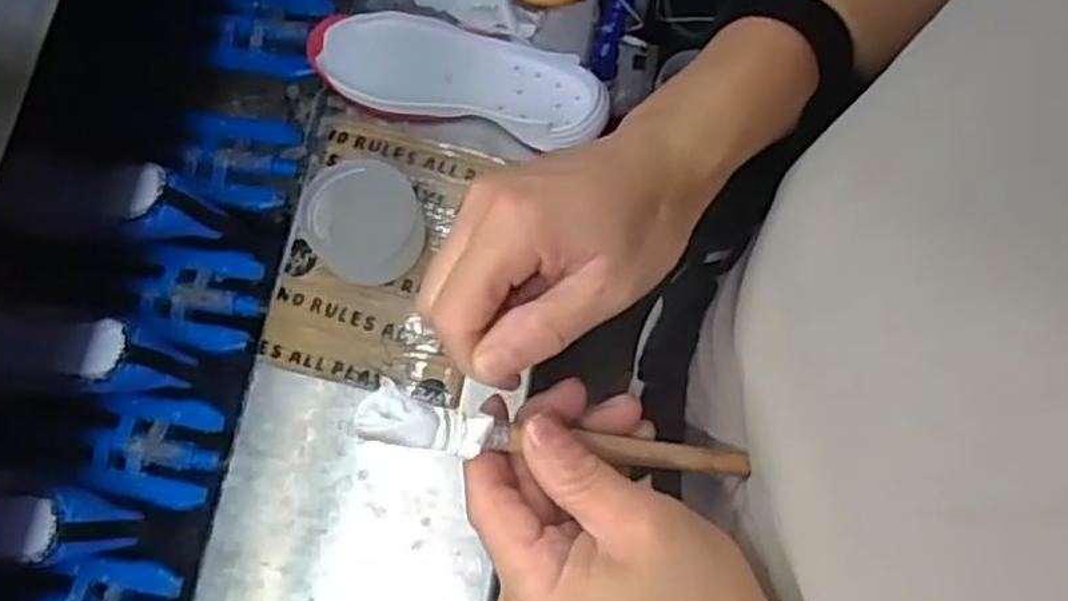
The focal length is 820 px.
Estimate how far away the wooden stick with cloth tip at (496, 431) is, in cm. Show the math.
Edges: (360, 403), (743, 478)
Physical size ≈ 15.6 cm
Size in the image = √((743 − 360)² + (478 − 403)²) = 390 px
Distance = focal length × physical size ÷ size in the image = 820 × 15.6 ÷ 390 = 32.8 cm
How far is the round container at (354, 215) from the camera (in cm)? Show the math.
Edges: (296, 225), (427, 225)
Physical size ≈ 11.2 cm
Size in the image = 427 − 296 = 131 px
Distance = focal length × physical size ÷ size in the image = 820 × 11.2 ÷ 131 = 70.1 cm
